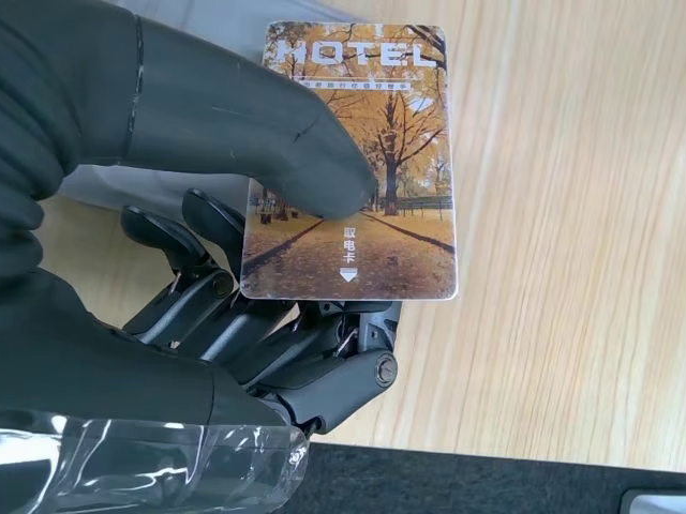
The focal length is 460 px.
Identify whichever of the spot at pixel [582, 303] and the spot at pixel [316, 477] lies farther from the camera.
the spot at pixel [316, 477]

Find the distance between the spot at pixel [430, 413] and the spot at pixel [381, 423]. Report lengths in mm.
22 millimeters

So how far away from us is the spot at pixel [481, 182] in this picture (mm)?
197 millimeters

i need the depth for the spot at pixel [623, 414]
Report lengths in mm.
213 millimeters

